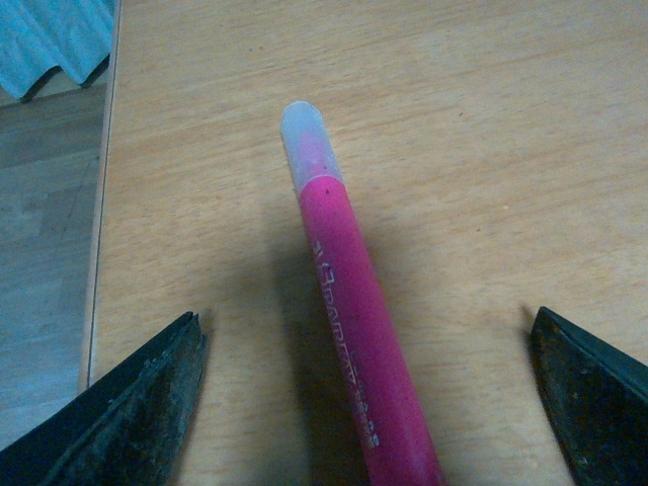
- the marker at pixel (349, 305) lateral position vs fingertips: left: 0.1 inches
